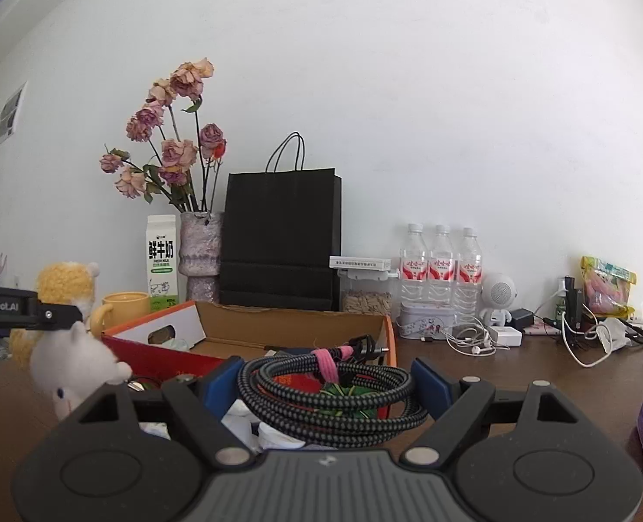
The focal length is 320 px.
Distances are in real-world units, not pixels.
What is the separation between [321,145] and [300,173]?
141mm

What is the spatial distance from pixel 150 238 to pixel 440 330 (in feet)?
2.122

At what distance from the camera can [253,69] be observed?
2.543 feet

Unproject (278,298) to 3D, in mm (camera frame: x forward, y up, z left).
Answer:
(668, -78, 91)

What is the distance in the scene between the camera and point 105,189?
0.897 m

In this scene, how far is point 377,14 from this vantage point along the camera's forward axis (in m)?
0.701

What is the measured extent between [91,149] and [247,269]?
848 mm

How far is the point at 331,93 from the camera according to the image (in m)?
0.738

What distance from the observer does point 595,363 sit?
387 mm

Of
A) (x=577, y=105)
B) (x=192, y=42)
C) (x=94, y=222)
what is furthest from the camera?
(x=94, y=222)

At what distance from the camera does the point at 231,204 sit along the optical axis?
0.689 m

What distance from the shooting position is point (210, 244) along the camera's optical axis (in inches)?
27.56

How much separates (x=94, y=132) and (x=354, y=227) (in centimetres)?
101.4

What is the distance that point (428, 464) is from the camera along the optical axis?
1.97 inches

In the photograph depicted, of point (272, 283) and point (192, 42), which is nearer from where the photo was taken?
point (272, 283)

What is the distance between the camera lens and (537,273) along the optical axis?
65.6cm

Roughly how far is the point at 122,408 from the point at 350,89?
0.823 m

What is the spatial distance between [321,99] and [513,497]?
838 mm

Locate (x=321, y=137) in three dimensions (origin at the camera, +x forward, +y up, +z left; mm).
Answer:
(748, 302, 2)

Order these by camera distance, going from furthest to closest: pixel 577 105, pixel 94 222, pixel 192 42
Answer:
pixel 94 222 > pixel 192 42 > pixel 577 105

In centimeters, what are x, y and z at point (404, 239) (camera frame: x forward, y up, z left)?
(72.0, 5.1, -18.9)

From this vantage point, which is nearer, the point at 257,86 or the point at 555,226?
the point at 555,226
